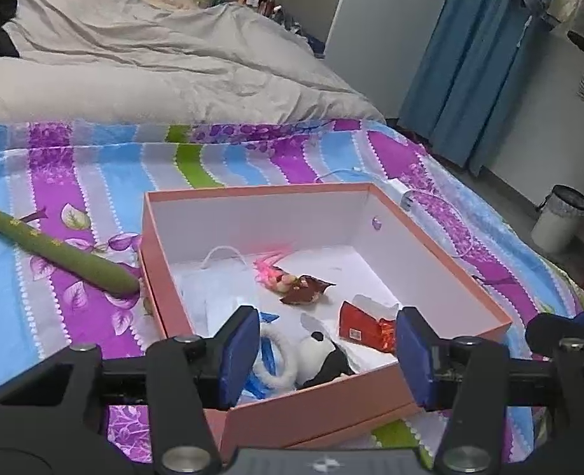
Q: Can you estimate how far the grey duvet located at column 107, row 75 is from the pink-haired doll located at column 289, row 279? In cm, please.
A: Approx. 54.6 cm.
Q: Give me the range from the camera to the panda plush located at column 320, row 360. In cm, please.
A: Approx. 48.5 cm.
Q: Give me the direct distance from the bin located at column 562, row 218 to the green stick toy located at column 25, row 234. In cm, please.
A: Approx. 215.8 cm.
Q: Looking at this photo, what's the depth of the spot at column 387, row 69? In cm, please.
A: Approx. 241.9 cm.
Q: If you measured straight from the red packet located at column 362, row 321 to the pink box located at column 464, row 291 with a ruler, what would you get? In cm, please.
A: Approx. 13.1 cm.
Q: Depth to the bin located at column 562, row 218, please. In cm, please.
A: Approx. 198.5 cm.
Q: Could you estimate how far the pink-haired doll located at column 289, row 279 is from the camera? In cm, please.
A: Approx. 62.6 cm.
